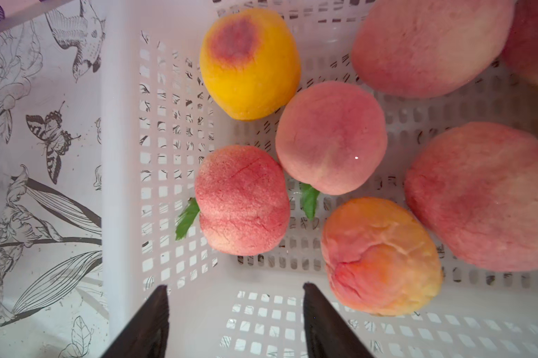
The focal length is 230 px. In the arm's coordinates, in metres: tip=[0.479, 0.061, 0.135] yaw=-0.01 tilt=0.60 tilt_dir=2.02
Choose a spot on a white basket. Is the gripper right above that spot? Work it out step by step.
White basket: at (123, 123)
Where the gripper would land: (264, 253)
Error right in the picture ≈ -0.073 m
Error up in the picture ≈ 0.075 m
Picture right, in the arm's axes = (cos(yaw), sin(yaw)) = (cos(-0.01), sin(-0.01)) = (1.000, -0.010)
Picture up, in the arm's axes = (-sin(yaw), cos(yaw)) = (0.010, 1.000)
Move = error right · picture right + error up · picture up = -0.073 · (1.000, -0.010) + 0.075 · (0.010, 1.000) = (-0.072, 0.076) m
Goal = tip + move = (0.479, 0.061) + (-0.072, 0.076) = (0.407, 0.137) m
Distance to move = √((-0.072)² + 0.076²) = 0.105 m
Lined up (within 0.02 m)? 0.105 ≥ 0.02, so no
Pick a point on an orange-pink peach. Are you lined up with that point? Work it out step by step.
Orange-pink peach: at (380, 257)
Where the gripper would land: (264, 253)
Error right in the picture ≈ 0.064 m
Error up in the picture ≈ 0.009 m
Picture right, in the arm's axes = (cos(yaw), sin(yaw)) = (cos(-0.01), sin(-0.01)) = (1.000, -0.010)
Picture up, in the arm's axes = (-sin(yaw), cos(yaw)) = (0.010, 1.000)
Move = error right · picture right + error up · picture up = 0.064 · (1.000, -0.010) + 0.009 · (0.010, 1.000) = (0.064, 0.008) m
Goal = tip + move = (0.479, 0.061) + (0.064, 0.008) = (0.543, 0.069) m
Distance to move = √(0.064² + 0.008²) = 0.064 m
Lined up (within 0.02 m)? 0.064 ≥ 0.02, so no
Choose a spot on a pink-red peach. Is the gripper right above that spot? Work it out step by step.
Pink-red peach: at (241, 201)
Where the gripper would land: (264, 253)
Error right in the picture ≈ -0.011 m
Error up in the picture ≈ 0.034 m
Picture right, in the arm's axes = (cos(yaw), sin(yaw)) = (cos(-0.01), sin(-0.01)) = (1.000, -0.010)
Picture up, in the arm's axes = (-sin(yaw), cos(yaw)) = (0.010, 1.000)
Move = error right · picture right + error up · picture up = -0.011 · (1.000, -0.010) + 0.034 · (0.010, 1.000) = (-0.011, 0.034) m
Goal = tip + move = (0.479, 0.061) + (-0.011, 0.034) = (0.468, 0.095) m
Distance to move = √((-0.011)² + 0.034²) = 0.036 m
Lined up (within 0.02 m)? 0.036 ≥ 0.02, so no
